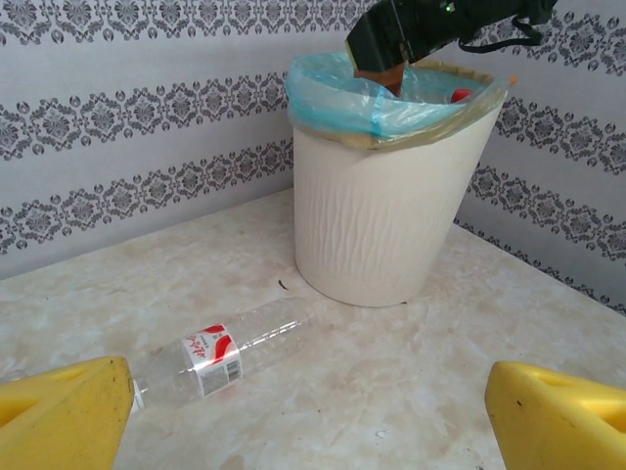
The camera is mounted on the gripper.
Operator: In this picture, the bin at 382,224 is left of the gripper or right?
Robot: The side of the gripper that the bin at 382,224 is on is the right.
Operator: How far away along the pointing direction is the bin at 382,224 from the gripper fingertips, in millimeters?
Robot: Along where the gripper points, the separation between its tips and the bin at 382,224 is 351 millimeters.
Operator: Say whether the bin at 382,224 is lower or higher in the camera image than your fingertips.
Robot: The bin at 382,224 is higher in the camera image.
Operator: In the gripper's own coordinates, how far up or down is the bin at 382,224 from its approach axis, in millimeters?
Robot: For the arm to point straight at the bin at 382,224, its up/down shift in the gripper's own frame is 115 millimeters down.
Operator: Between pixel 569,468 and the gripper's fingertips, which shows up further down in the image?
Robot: In the image, pixel 569,468 appears further down.
